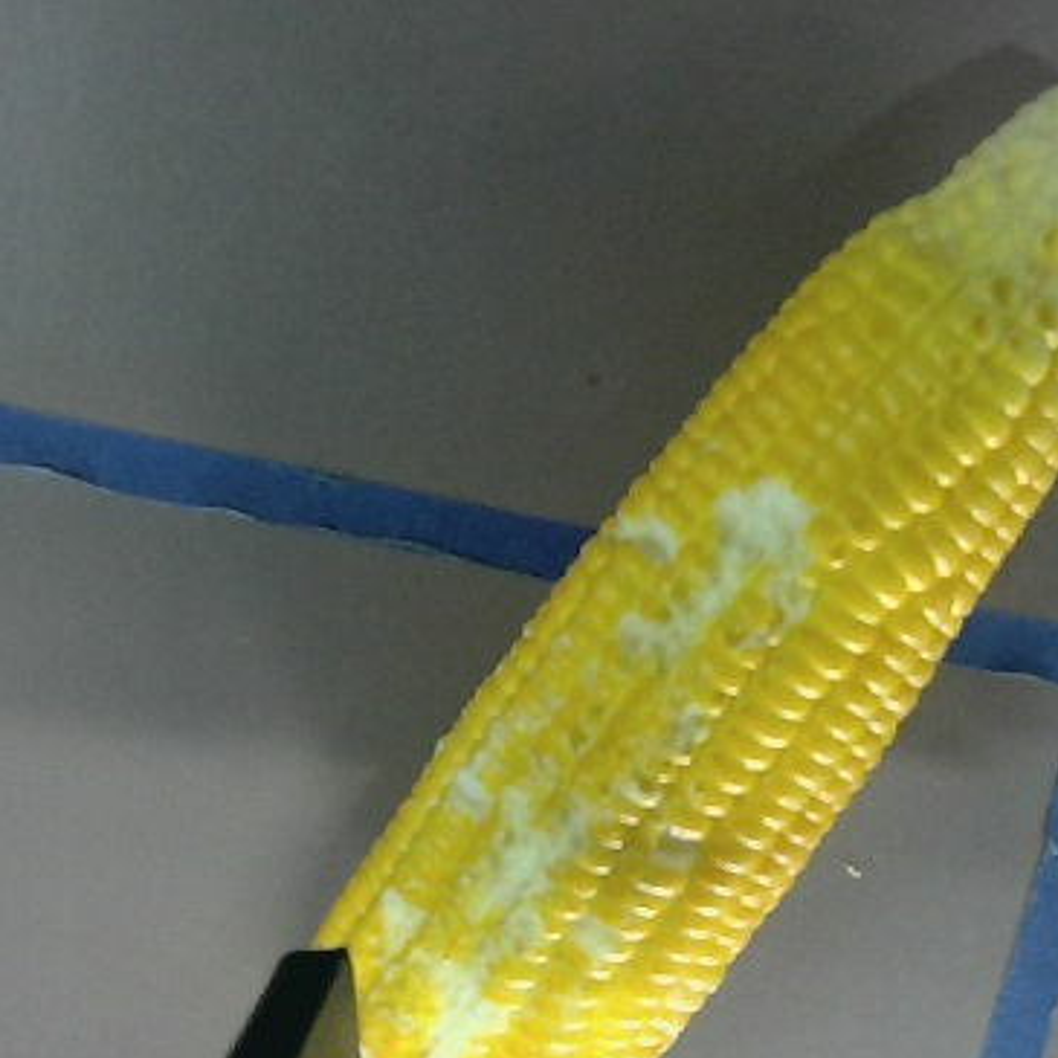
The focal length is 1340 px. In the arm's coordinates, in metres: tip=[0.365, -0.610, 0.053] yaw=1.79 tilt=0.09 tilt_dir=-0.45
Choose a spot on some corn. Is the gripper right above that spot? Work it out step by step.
Corn: pixel (621, 804)
Spot straight below the gripper: (754, 901)
Gap right in the image ~ -0.017 m
Gap up in the image ~ 0.015 m
Image right, in the arm's axes = (cos(yaw), sin(yaw)) = (cos(1.79), sin(1.79)) = (-0.217, 0.976)
Image up, in the arm's axes = (-sin(yaw), cos(yaw)) = (-0.976, -0.217)
Move = gap right * image right + gap up * image up = -0.017 * (-0.217, 0.976) + 0.015 * (-0.976, -0.217) = (-0.011, -0.020) m
Goal = tip + move = (0.365, -0.610) + (-0.011, -0.020) = (0.354, -0.630) m
Distance to move = sqrt((-0.011)**2 + (-0.020)**2) = 0.023 m
Lined up (within 0.02 m)? 0.023 >= 0.02, so no
